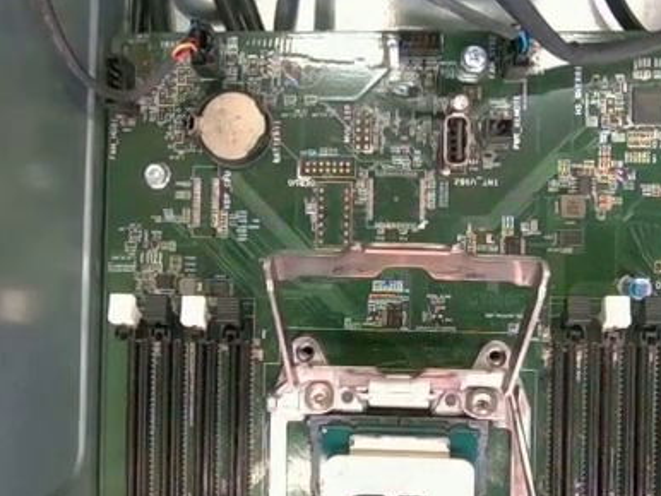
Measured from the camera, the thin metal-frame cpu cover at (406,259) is 19.6 cm away.
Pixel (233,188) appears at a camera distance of 20.5 cm.
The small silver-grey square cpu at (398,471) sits 18.6 cm from the camera.
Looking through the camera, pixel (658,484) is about 18.7 cm away.
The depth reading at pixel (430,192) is 20.0 cm.
